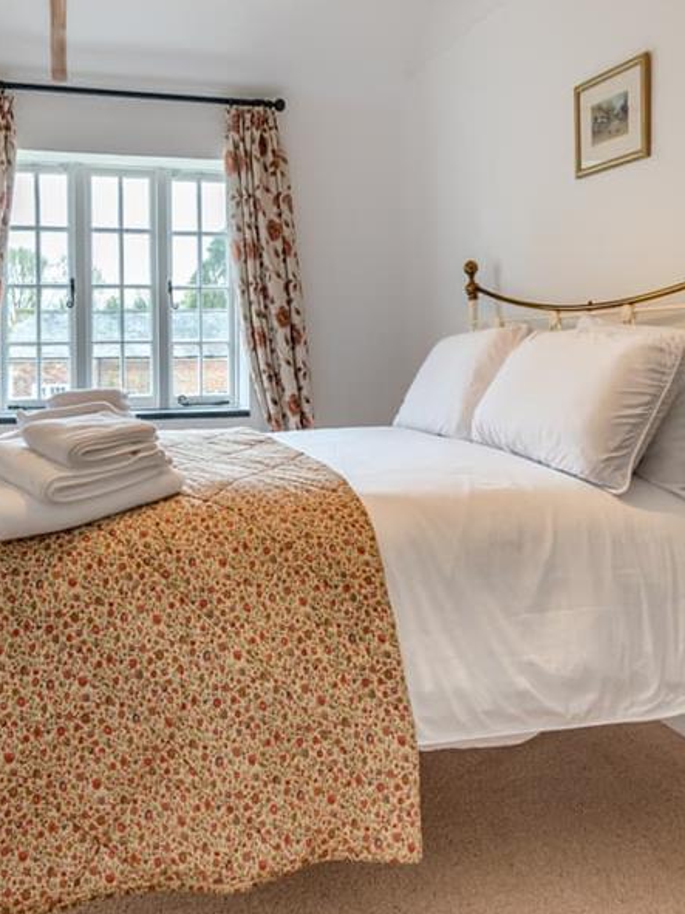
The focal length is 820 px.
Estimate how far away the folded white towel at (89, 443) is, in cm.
156.2
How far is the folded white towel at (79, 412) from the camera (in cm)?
242.4
